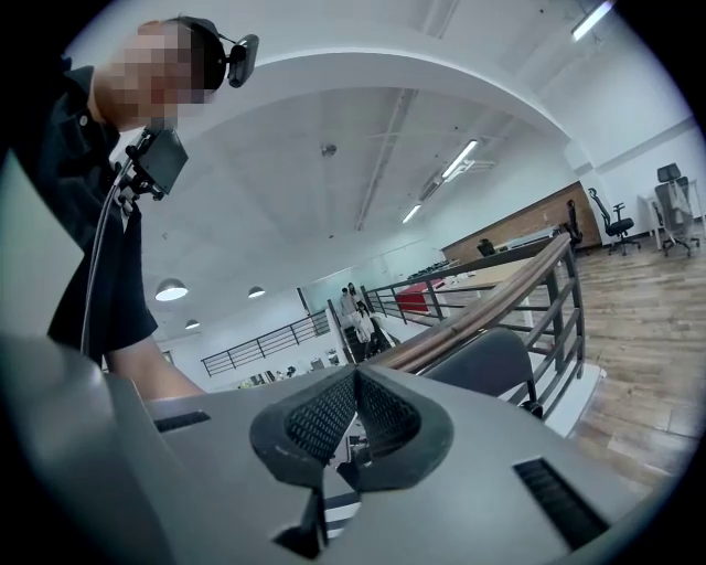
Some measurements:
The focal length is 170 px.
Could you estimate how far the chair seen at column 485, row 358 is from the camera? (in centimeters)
~29.9 cm

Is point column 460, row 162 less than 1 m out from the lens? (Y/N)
N

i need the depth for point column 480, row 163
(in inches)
~114.4 in

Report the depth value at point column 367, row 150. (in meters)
~2.669 m

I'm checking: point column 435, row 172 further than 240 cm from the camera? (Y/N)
Y

